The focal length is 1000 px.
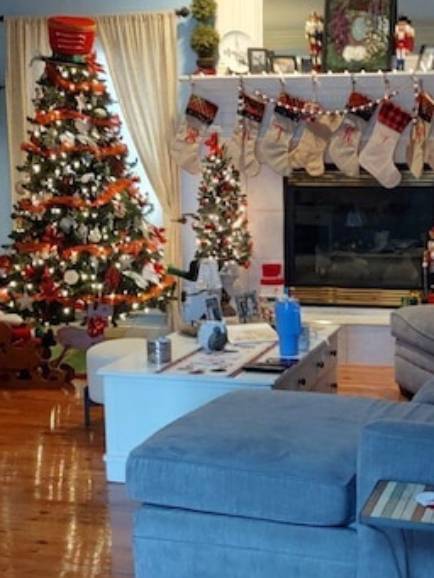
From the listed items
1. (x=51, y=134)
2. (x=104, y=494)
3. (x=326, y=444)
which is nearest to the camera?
(x=326, y=444)

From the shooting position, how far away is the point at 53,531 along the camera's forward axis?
372 cm

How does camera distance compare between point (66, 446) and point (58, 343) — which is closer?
point (66, 446)

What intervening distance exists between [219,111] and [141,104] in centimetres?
53

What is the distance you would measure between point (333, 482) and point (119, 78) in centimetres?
470

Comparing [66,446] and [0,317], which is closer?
[66,446]

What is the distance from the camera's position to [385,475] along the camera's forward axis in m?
2.65

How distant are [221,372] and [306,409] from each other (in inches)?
30.3

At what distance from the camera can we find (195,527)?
2.95 m

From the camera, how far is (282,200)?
6.77 m

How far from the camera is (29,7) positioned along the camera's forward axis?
7.17 m

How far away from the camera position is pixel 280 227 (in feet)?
22.3

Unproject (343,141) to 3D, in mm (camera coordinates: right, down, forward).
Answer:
(820, -943, 6478)

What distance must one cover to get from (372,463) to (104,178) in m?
3.54

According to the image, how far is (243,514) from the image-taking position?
9.39 feet

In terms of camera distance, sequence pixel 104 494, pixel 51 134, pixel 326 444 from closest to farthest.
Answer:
pixel 326 444 → pixel 104 494 → pixel 51 134

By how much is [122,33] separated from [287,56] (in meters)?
1.13

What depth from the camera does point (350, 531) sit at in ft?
9.07

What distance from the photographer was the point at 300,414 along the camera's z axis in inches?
128

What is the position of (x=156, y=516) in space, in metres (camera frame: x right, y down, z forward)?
(-0.18, 0.69, 3.00)

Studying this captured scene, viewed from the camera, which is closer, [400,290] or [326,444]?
[326,444]

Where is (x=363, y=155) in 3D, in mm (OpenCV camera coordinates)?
(945, -852, 6430)

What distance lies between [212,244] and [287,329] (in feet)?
7.86
